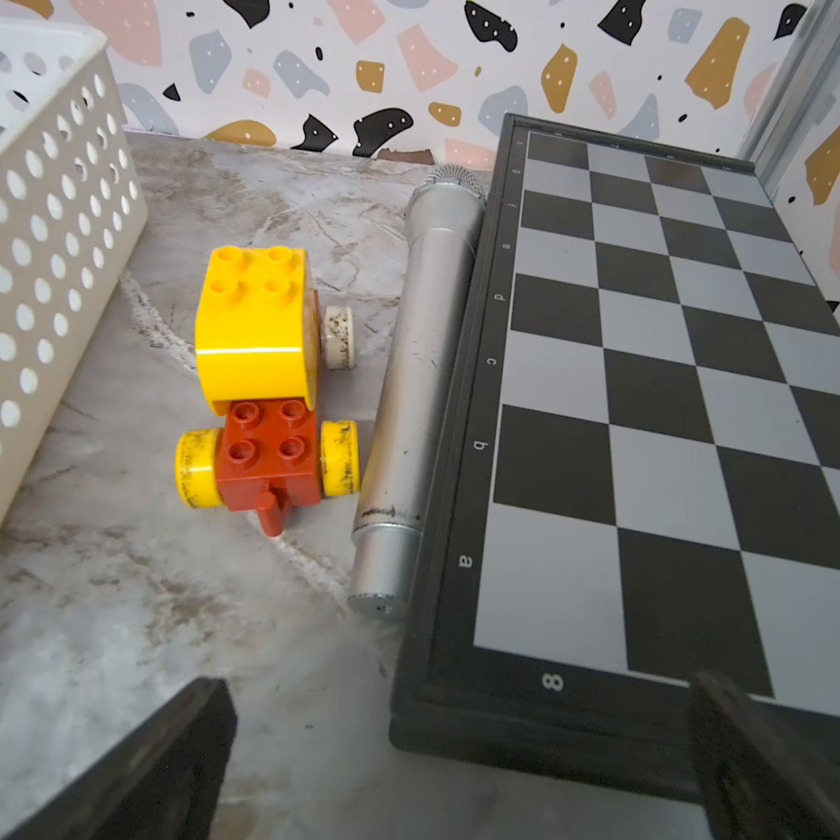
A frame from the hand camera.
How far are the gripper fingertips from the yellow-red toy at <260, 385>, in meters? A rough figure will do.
approx 0.11m

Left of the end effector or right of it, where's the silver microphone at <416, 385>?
Should be left.

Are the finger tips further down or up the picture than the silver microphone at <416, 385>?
In the picture, the finger tips appear further down.

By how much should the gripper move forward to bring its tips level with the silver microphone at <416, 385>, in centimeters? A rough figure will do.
11cm ahead.

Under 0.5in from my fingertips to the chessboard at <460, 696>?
No.

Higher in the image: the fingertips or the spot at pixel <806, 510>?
In the image, the spot at pixel <806, 510> appears higher than the fingertips.

